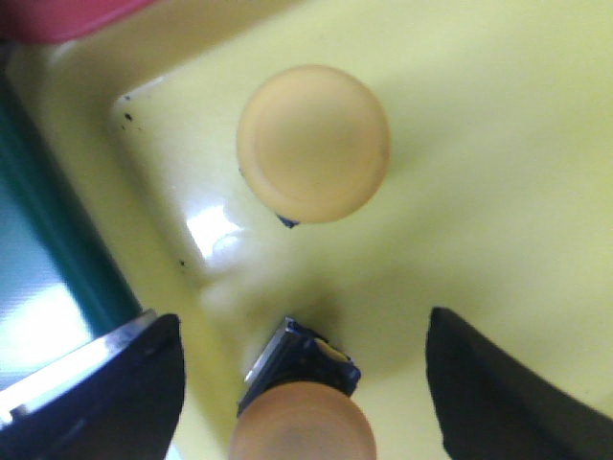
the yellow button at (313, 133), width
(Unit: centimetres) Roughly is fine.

About 4 cm.

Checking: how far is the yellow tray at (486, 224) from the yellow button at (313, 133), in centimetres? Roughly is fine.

Approximately 11 cm.

